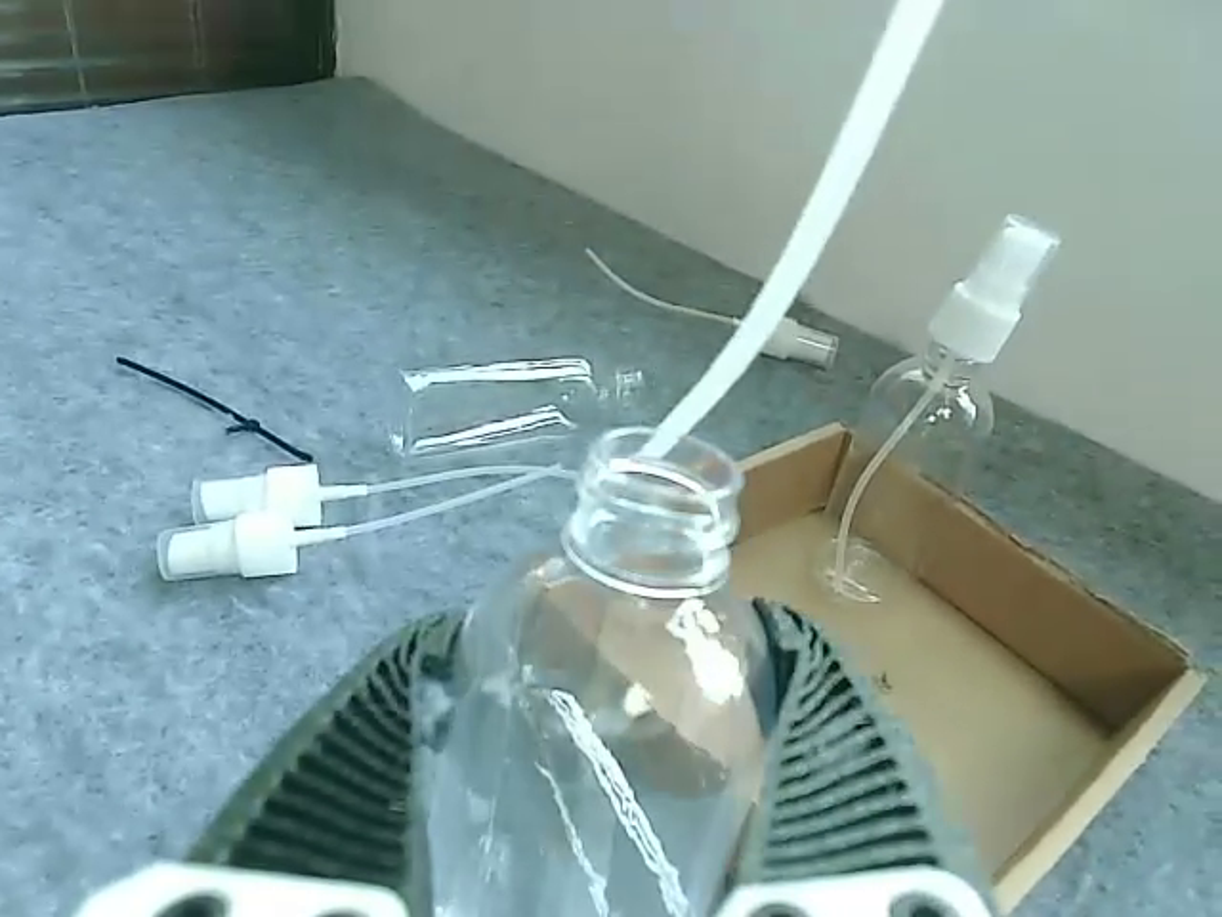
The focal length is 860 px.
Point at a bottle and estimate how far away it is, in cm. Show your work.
Pixel: (927, 415)
Opposite edges: (842, 595), (1023, 220)
Apparent size = √((1023 - 842)² + (595 - 220)²) = 416 px
True size ≈ 14.9 cm
Distance from the camera = focal length · true size / apparent size = 860 · 14.9 / 416 = 30.8 cm
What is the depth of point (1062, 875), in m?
0.254
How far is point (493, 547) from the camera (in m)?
0.323
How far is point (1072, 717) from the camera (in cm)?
29.9
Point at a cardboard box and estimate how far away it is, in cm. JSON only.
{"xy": [1033, 688], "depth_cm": 30.7}
